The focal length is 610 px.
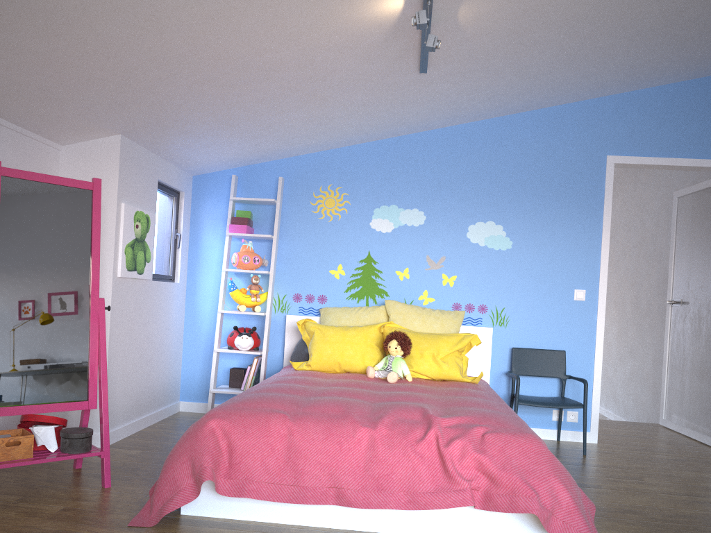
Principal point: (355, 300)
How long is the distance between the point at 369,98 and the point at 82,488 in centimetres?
265

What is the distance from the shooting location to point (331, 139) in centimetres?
445

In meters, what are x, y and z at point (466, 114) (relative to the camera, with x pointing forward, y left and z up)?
(4.42, -0.80, 1.33)

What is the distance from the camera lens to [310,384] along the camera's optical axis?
350 centimetres

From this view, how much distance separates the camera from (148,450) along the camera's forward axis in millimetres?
3615

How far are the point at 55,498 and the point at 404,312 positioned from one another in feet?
8.10

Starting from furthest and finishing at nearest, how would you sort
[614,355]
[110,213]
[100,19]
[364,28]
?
[614,355]
[110,213]
[364,28]
[100,19]

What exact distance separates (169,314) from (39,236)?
66.3 inches

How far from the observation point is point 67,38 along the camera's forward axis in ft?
7.97

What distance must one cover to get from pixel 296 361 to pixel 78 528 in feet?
6.87

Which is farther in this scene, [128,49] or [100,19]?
[128,49]

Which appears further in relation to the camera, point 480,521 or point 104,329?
point 104,329

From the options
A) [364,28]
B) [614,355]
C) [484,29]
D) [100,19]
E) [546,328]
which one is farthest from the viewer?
[614,355]

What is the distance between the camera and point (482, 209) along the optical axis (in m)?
4.62

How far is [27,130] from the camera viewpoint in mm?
3302

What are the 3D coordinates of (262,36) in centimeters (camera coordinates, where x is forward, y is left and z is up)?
(269, 41, 116)

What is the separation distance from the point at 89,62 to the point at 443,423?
2183 millimetres

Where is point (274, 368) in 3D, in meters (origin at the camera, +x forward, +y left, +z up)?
(4.75, 0.63, -0.53)

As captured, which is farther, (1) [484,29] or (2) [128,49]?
(1) [484,29]

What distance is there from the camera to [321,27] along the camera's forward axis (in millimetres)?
2701

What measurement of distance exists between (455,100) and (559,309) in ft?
5.59

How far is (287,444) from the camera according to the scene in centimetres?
259

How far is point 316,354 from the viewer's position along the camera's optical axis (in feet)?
13.2
